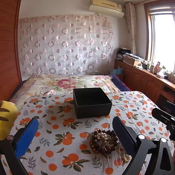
front-most of the surface at (105, 39), the surface at (97, 116): the surface at (97, 116)
distance from the surface at (123, 142) to the surface at (150, 84): 1.591 meters
front-most of the surface at (44, 114), the surface at (150, 84): the surface at (44, 114)
viewer distance to the surface at (58, 22): 1.640 meters
Euclidean distance the surface at (74, 124) to the surface at (105, 39): 2.247 meters
depth of the surface at (123, 142): 0.074 meters
viewer distance to the surface at (74, 124): 0.288 meters
